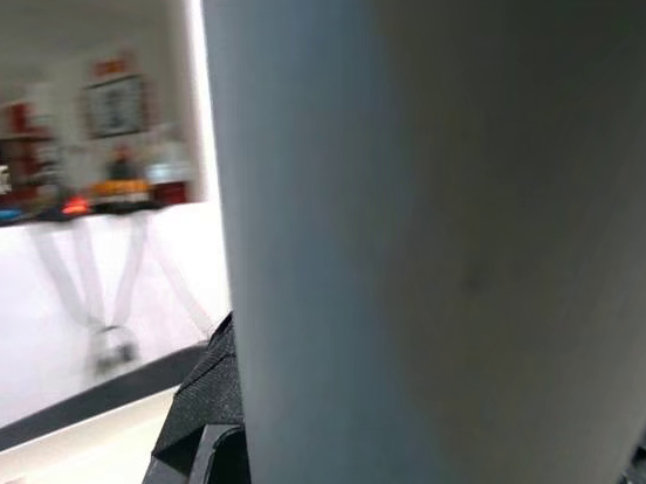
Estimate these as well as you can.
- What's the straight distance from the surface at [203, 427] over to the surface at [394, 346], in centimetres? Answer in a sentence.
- The actual distance between the surface at [203, 427] and the surface at [394, 346] is close to 3.4 centimetres.
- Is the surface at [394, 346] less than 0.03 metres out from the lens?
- no
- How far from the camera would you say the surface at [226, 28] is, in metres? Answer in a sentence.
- The surface at [226, 28] is at a depth of 0.049 metres.
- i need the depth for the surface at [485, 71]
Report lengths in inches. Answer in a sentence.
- Along the camera's viewing axis, the surface at [485, 71] is 1.6 inches out.
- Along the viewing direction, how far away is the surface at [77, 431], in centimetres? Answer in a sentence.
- The surface at [77, 431] sits 45.2 centimetres from the camera.
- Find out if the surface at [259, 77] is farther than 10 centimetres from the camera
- no
